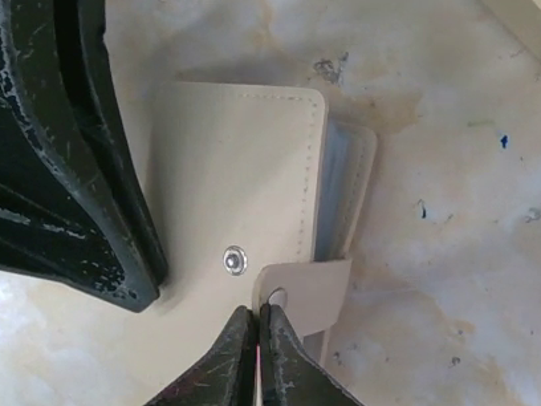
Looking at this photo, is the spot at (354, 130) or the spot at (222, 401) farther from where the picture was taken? the spot at (354, 130)
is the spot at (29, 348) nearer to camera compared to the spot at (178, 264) no
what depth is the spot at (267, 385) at 4in
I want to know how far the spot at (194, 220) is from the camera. 7in
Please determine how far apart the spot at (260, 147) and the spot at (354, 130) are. 2in
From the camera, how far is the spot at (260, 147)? 7in
